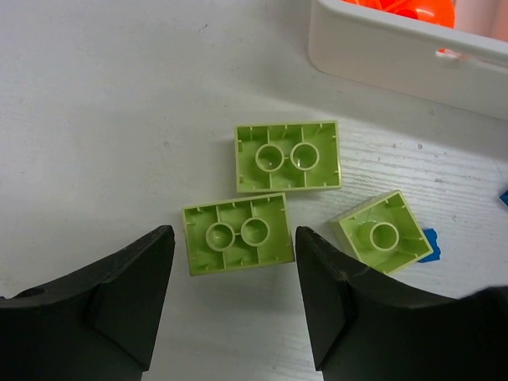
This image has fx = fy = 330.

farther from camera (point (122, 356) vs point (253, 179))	Point (253, 179).
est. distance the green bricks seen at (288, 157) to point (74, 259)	12.2 centimeters.
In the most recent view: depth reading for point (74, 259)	16.8 centimeters.
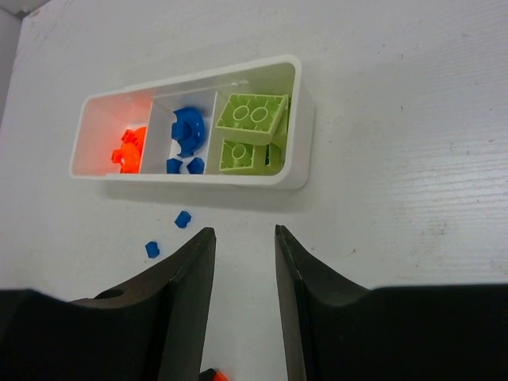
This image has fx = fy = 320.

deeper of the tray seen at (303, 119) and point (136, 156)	Point (136, 156).
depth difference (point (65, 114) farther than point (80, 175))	15.9 centimeters.
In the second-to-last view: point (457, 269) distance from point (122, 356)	16.0 centimeters.
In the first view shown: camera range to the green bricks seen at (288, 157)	15.1 centimeters.
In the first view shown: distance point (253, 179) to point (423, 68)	8.7 centimeters.
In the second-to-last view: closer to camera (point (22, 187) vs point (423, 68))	Point (423, 68).
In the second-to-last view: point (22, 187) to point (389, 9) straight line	20.4 centimeters.
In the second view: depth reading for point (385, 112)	24.8 centimeters.
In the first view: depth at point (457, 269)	16.5 centimeters.
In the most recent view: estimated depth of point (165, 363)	6.9 centimeters.
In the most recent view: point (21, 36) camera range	65.3 centimeters.
